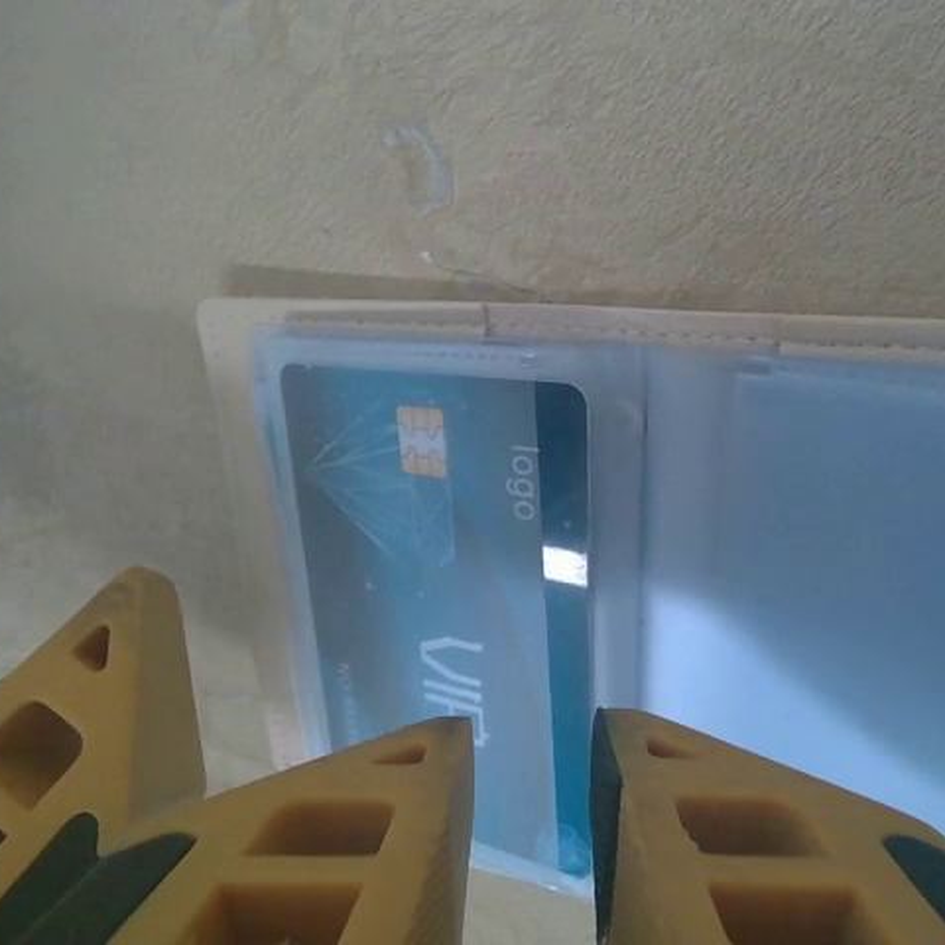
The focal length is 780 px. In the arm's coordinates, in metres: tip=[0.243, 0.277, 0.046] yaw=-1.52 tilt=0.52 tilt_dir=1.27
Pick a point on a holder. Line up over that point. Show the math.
Holder: pixel (621, 532)
Spot straight below the gripper: (629, 641)
Error right in the image ≈ -0.002 m
Error up in the image ≈ 0.018 m
Image right, in the arm's axes = (cos(yaw), sin(yaw)) = (cos(-1.52), sin(-1.52)) = (0.051, -0.999)
Image up, in the arm's axes = (-sin(yaw), cos(yaw)) = (0.999, 0.051)
Move = error right × image right + error up × image up = -0.002 × (0.051, -0.999) + 0.018 × (0.999, 0.051) = (0.018, 0.003) m
New position = tip + move = (0.243, 0.277) + (0.018, 0.003) = (0.261, 0.280) m
Distance to move = √(0.018² + 0.003²) = 0.018 m
Lined up to begin with (within 0.02 m)? 0.018 < 0.02, so yes
